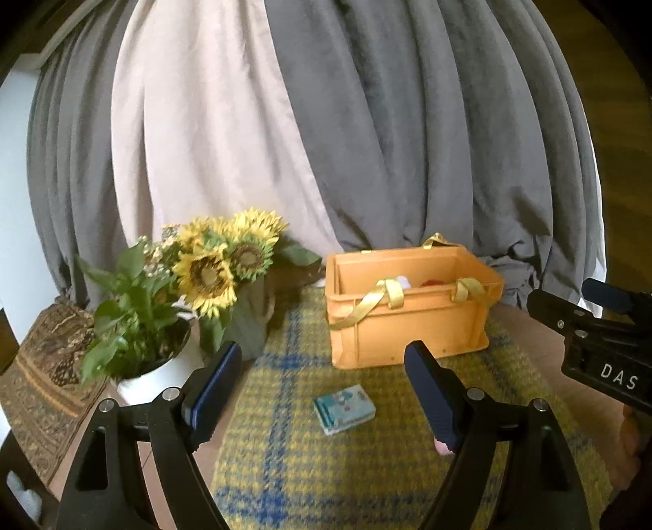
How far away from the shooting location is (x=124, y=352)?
205 millimetres

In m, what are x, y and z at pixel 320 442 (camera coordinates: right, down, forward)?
(-0.002, 0.213, 0.271)

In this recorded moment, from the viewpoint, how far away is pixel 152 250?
308 millimetres

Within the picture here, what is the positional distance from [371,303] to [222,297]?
197mm

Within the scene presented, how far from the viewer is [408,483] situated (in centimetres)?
19.7

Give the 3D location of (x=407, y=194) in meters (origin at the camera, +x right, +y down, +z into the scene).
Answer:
(0.172, -0.168, 0.469)

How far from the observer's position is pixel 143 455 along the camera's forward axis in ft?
0.75

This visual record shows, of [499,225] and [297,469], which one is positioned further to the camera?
[499,225]

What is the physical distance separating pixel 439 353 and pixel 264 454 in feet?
1.04

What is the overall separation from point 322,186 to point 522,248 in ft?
1.71

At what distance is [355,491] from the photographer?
0.20 m

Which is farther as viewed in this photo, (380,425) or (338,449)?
(380,425)

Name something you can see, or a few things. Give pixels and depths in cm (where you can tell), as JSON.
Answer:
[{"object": "grey-green vase", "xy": [247, 327], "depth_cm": 41.4}, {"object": "yellow-and-blue plaid cloth", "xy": [346, 468], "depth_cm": 23.2}, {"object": "orange plastic crate", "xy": [411, 326], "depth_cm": 36.7}, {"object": "white pot", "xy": [150, 374], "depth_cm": 20.2}, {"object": "patterned rug", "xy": [45, 374]}, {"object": "pale blue packet", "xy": [344, 409], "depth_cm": 29.2}]

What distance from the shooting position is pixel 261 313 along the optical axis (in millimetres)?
429

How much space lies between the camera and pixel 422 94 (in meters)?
0.37

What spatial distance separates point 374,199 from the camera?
0.46m

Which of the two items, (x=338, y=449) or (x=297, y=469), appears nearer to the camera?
(x=297, y=469)

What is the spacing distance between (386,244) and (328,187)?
17.4 centimetres
